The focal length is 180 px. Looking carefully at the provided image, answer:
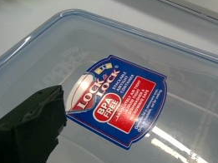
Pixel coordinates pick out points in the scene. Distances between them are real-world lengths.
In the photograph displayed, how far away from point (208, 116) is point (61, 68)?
171 millimetres

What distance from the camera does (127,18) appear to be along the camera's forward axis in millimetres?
265

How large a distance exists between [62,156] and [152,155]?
7.9 cm

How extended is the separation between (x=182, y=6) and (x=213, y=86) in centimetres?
14.0

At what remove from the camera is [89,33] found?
0.840 feet

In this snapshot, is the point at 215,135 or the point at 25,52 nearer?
the point at 215,135

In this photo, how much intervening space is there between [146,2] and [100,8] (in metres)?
0.073

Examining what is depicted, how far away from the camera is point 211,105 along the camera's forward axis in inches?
6.77

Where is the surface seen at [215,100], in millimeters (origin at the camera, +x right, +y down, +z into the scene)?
(110, 19, 174)

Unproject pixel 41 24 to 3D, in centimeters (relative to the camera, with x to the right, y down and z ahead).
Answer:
(-9.7, -8.3, 27.9)

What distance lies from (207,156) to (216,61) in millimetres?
114

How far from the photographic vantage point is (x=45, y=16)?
0.290 meters

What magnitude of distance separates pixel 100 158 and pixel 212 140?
102 mm

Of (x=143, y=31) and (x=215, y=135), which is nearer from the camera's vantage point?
(x=215, y=135)

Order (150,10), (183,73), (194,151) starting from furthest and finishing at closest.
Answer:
(150,10), (183,73), (194,151)

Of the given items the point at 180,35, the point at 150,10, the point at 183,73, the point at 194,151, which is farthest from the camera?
the point at 150,10

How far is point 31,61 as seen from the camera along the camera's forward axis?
0.238 metres

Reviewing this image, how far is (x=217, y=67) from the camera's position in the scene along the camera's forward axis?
0.196 m

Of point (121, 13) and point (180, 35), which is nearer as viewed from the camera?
point (180, 35)

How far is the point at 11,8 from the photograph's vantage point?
1.019 ft

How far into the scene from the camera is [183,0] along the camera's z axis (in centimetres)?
25.2

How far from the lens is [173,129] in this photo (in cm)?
16.4

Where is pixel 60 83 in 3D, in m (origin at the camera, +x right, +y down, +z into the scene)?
(-0.053, 0.002, 0.213)
